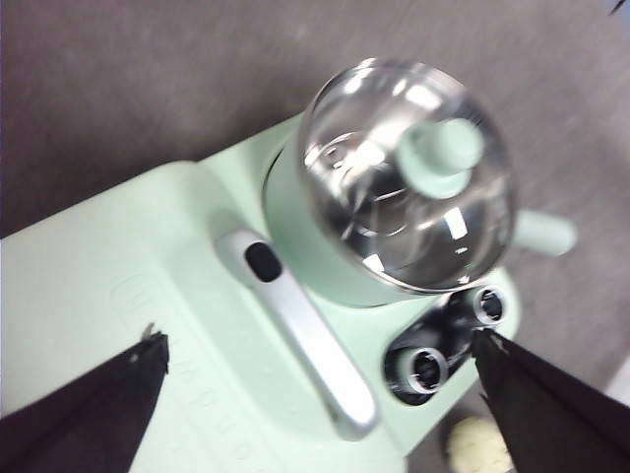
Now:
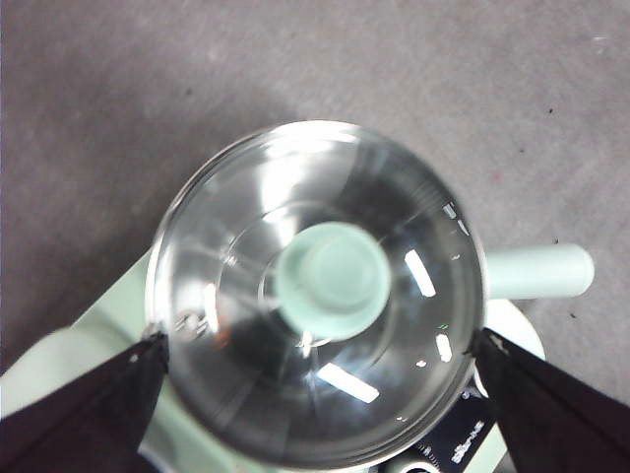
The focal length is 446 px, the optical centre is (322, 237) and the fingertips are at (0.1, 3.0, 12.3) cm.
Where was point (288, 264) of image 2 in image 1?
[410, 138]
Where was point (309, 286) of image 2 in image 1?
[429, 149]
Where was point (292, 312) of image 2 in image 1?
[409, 166]
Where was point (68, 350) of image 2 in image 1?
[192, 177]
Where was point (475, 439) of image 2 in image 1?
[456, 363]
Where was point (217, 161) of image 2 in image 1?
[361, 66]
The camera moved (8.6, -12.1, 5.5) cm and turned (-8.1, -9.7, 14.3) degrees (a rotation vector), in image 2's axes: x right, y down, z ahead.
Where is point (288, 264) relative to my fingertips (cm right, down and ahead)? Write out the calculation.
In image 1: (410, 138)
Lens distortion: small
With the camera's turn undone = (410, 138) rotated by (8.1, 9.7, -14.3) degrees = (459, 33)
Parallax in y = 33 − 264 = -231 px
Pixels from centre = 33 − 237 = -204 px
Depth = (focal length × move down − pixels from centre × move ahead) ÷ parallax = (446 × (-12.1) − (-204) × 5.5) ÷ (-231) = (-5396.6 − (-1122)) ÷ (-231) = -4274.6 ÷ (-231) = 18.5 cm
Right of the camera = (x − centre x) × depth ÷ focal length = (288 − 322) × 18.5 ÷ 446 = -1.4 cm
Down from the camera = (y − centre y) × depth ÷ focal length = (264 − 237) × 18.5 ÷ 446 = 1.1 cm
Offset = (right, down, depth) − fingertips = (-1.4, 1.1, 18.5) − (0.1, 3.0, 12.3) = (-1.5, -1.9, 6.2) cm
Would the fingertips close on that exact spot? no
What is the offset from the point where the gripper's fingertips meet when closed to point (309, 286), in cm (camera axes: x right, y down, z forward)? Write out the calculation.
In image 1: (429, 149)
Lens distortion: small
With the camera's turn undone = (429, 149) rotated by (8.1, 9.7, -14.3) degrees = (483, 38)
Parallax in y = 38 − 286 = -248 px
Pixels from centre = 38 − 237 = -199 px
Depth = (focal length × move down − pixels from centre × move ahead) ÷ parallax = (446 × (-12.1) − (-199) × 5.5) ÷ (-248) = (-5396.6 − (-1094.5)) ÷ (-248) = -4302.1 ÷ (-248) = 17.3 cm
Right of the camera = (x − centre x) × depth ÷ focal length = (309 − 322) × 17.3 ÷ 446 = -0.5 cm
Down from the camera = (y − centre y) × depth ÷ focal length = (286 − 237) × 17.3 ÷ 446 = 1.9 cm
Offset = (right, down, depth) − fingertips = (-0.5, 1.9, 17.3) − (0.1, 3.0, 12.3) = (-0.6, -1.1, 5.0) cm
Would the fingertips close on that exact spot? no
